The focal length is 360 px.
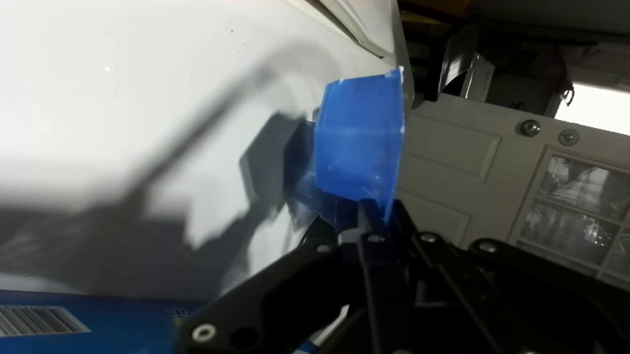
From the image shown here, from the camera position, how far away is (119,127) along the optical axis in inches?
7.69

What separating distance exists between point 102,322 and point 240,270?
15.2 cm

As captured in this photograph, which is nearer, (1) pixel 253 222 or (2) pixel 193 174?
(2) pixel 193 174

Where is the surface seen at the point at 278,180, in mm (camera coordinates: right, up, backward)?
(-37, -1, -337)

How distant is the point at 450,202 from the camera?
5.213 ft

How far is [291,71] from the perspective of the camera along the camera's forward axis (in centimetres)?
30.1

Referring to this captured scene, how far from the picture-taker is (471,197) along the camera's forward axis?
1557 millimetres

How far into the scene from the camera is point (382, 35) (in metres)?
0.47

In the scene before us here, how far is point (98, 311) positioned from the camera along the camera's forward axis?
201 mm

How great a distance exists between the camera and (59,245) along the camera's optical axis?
0.19 metres

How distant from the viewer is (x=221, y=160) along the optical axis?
0.27 m

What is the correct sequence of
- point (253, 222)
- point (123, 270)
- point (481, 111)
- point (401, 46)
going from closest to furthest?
point (123, 270)
point (253, 222)
point (401, 46)
point (481, 111)

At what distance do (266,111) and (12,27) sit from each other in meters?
0.17

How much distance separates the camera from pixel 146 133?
210 mm

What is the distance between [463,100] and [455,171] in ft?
0.99

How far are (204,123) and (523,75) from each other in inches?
154.76

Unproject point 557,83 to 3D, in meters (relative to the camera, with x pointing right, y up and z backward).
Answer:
(2.309, 0.933, -3.480)

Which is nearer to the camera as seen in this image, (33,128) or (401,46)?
(33,128)

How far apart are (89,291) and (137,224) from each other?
0.05 m

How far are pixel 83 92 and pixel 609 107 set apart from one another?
4418mm

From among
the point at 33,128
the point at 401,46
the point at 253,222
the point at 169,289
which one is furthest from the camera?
the point at 401,46

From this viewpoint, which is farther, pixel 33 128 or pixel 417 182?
pixel 417 182

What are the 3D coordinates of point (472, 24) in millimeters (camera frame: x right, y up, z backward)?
(666, 670, -1558)
